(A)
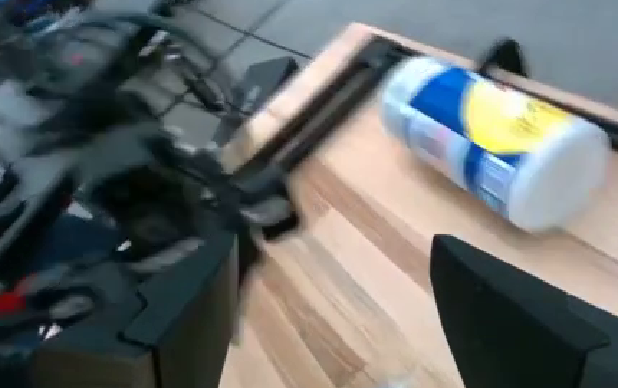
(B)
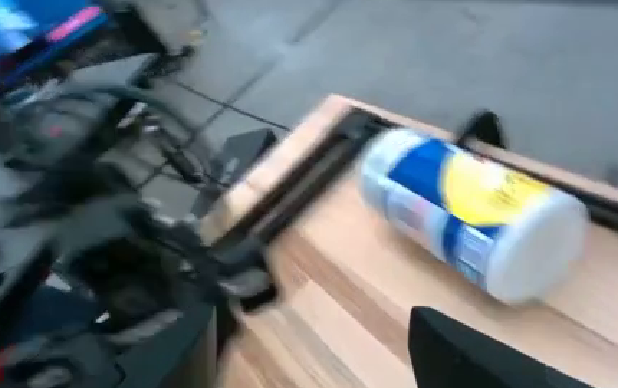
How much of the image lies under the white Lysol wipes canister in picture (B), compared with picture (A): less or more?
less

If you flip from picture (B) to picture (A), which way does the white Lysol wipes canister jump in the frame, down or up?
up

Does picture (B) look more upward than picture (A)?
yes

